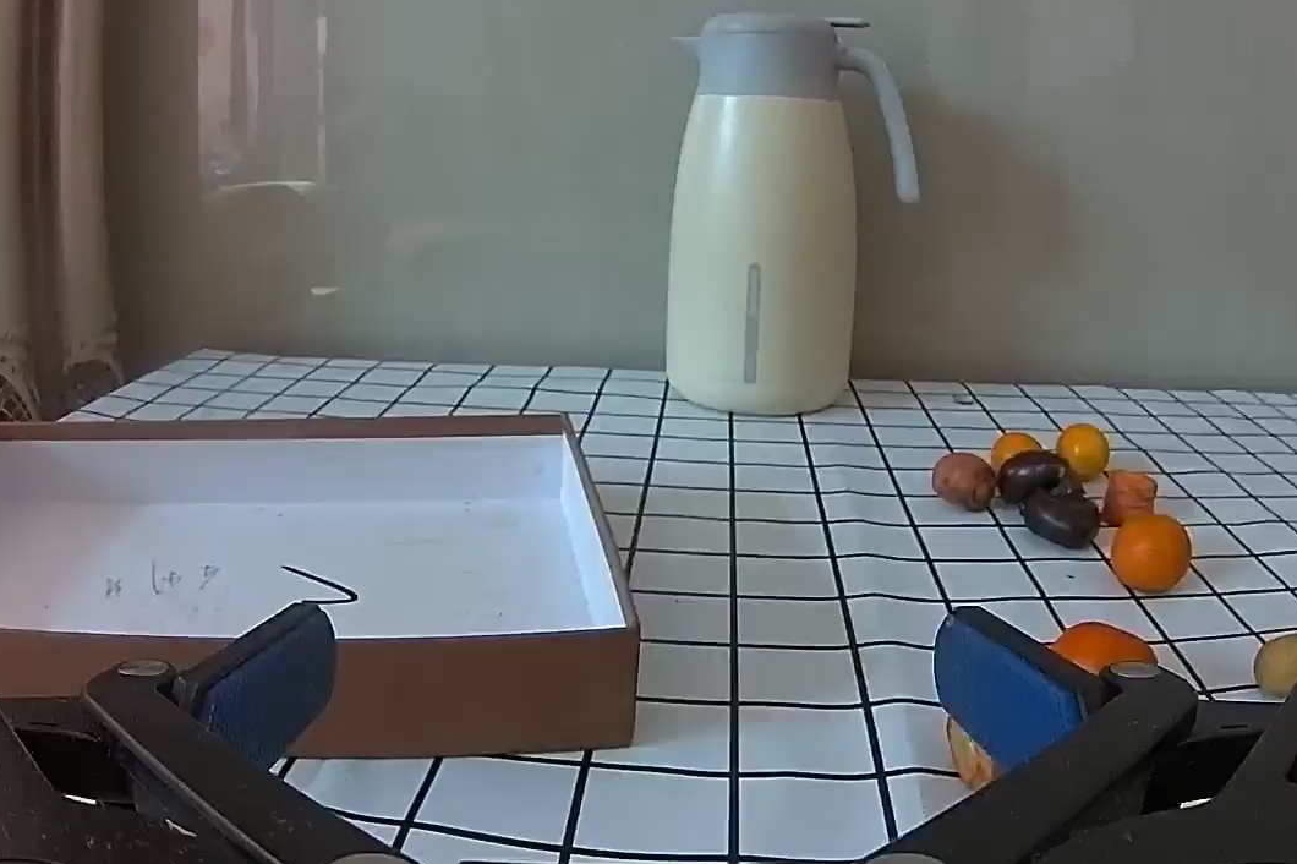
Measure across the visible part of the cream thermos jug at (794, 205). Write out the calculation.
Real size ~ 26.9 cm
Edge pixels: (782, 412), (806, 18)
Size in the image = sqrt((806 - 782)**2 + (412 - 18)**2) = 395 px
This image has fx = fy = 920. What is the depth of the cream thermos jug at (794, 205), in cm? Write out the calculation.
Depth = focal length * real size / size in the image = 920 * 26.9 / 395 = 62.7 cm
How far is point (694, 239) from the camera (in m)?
0.62
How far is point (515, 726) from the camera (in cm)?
27.7
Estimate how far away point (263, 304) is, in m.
0.78
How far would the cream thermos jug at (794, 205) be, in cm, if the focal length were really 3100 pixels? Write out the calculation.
Depth = focal length * real size / size in the image = 3100 * 26.9 / 395 = 211.1 cm
